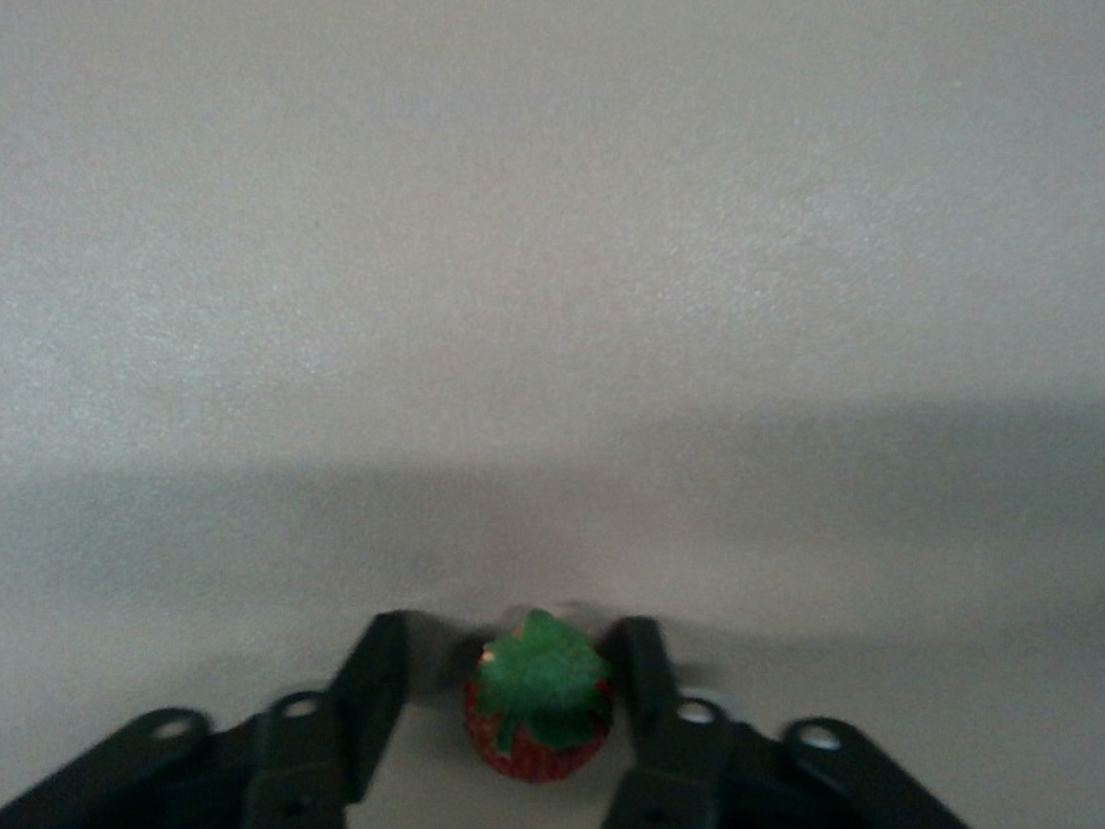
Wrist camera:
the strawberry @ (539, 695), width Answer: Approx. 3.1 cm.
